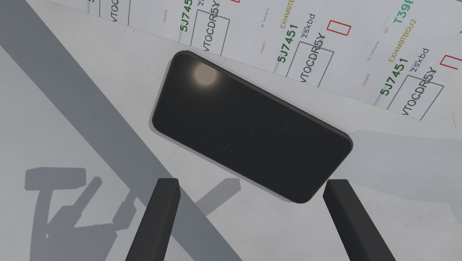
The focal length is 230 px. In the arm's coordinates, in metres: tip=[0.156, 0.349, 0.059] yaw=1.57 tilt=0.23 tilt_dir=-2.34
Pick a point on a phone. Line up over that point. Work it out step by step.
Phone: pixel (248, 128)
Going straight down, the gripper lands at: (259, 141)
Offset right in the picture: about -0.009 m
Offset up in the picture: about 0.010 m
Picture right, in the arm's axes = (cos(yaw), sin(yaw)) = (cos(1.57), sin(1.57)) = (0.001, 1.000)
Picture up, in the arm's axes = (-sin(yaw), cos(yaw)) = (-1.000, 0.001)
Move = offset right * picture right + offset up * picture up = -0.009 * (0.001, 1.000) + 0.010 * (-1.000, 0.001) = (-0.010, -0.009) m
Goal = tip + move = (0.156, 0.349) + (-0.010, -0.009) = (0.146, 0.340) m
Distance to move = sqrt((-0.010)^2 + (-0.009)^2) = 0.013 m
Lined up before the move (within 0.02 m)? 0.013 < 0.02, so yes
